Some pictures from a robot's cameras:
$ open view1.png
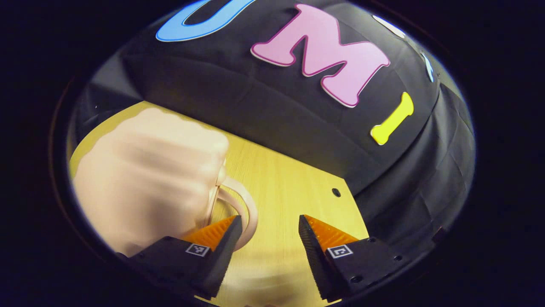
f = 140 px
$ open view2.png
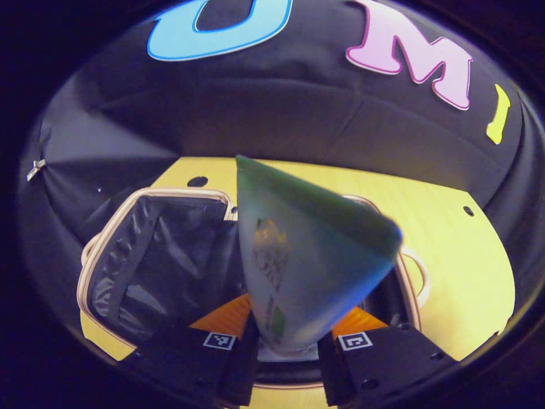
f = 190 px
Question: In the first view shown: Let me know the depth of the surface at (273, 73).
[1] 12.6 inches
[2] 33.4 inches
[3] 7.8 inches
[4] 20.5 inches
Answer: [1] 12.6 inches

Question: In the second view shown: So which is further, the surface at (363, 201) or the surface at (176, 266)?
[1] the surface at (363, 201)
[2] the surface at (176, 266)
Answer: [1] the surface at (363, 201)

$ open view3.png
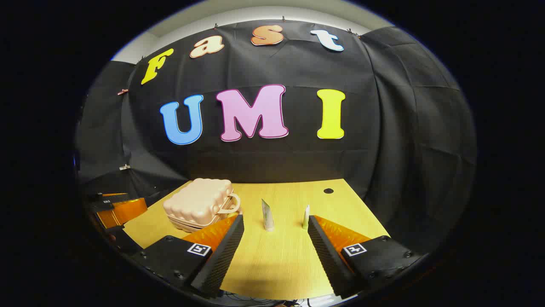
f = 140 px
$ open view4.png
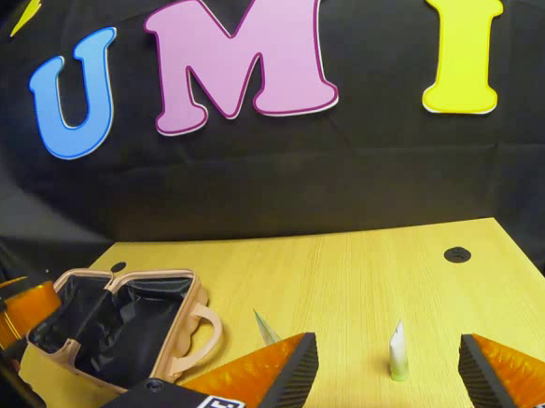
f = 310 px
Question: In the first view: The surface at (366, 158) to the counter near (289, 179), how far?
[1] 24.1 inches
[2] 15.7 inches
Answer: [2] 15.7 inches

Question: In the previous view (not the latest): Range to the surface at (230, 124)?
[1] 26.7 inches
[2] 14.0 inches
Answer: [1] 26.7 inches

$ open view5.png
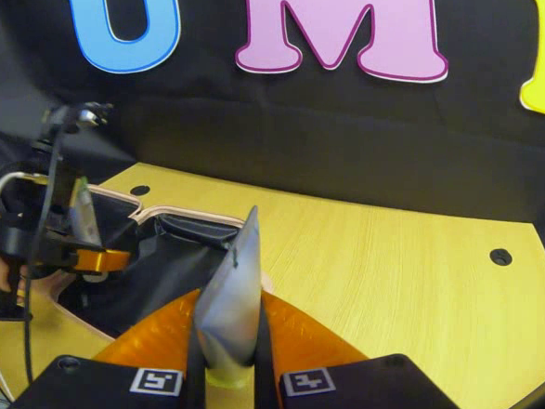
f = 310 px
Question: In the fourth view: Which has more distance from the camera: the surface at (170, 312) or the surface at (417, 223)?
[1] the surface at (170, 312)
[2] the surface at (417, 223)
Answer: [2] the surface at (417, 223)

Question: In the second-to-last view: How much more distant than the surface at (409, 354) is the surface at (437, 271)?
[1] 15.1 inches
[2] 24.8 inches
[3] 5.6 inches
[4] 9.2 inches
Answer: [3] 5.6 inches

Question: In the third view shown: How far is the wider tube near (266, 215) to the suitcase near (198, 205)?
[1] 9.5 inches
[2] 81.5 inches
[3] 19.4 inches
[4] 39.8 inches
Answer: [1] 9.5 inches

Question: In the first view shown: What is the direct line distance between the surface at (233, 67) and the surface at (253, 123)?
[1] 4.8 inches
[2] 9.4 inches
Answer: [2] 9.4 inches

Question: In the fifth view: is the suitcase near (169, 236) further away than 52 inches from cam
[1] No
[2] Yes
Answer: [1] No

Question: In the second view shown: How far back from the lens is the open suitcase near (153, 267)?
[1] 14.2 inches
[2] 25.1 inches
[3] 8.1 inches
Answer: [3] 8.1 inches

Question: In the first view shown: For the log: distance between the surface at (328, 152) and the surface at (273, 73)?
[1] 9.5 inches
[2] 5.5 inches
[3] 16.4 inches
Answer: [3] 16.4 inches

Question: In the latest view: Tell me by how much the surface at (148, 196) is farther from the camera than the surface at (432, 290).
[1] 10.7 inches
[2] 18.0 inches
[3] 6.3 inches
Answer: [1] 10.7 inches

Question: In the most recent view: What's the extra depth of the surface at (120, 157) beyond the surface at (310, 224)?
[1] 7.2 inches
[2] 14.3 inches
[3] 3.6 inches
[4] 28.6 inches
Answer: [1] 7.2 inches

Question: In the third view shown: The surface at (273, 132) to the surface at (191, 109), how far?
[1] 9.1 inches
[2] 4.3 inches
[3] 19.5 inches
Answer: [3] 19.5 inches

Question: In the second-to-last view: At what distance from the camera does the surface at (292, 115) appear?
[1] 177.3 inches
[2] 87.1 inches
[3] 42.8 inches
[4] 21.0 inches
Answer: [4] 21.0 inches

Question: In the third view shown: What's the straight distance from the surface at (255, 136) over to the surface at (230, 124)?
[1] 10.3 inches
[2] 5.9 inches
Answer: [2] 5.9 inches

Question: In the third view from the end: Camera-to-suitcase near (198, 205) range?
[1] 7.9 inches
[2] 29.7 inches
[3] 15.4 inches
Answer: [3] 15.4 inches

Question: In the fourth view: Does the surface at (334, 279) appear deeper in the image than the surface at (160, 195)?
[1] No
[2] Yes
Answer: [1] No

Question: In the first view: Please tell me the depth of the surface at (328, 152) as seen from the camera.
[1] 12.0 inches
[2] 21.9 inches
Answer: [2] 21.9 inches

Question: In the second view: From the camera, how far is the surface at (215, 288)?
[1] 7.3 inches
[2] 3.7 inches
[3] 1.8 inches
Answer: [1] 7.3 inches

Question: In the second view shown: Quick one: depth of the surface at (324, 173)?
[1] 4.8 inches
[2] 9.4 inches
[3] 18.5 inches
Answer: [3] 18.5 inches

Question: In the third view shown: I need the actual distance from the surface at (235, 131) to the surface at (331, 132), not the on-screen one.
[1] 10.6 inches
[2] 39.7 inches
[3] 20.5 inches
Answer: [3] 20.5 inches

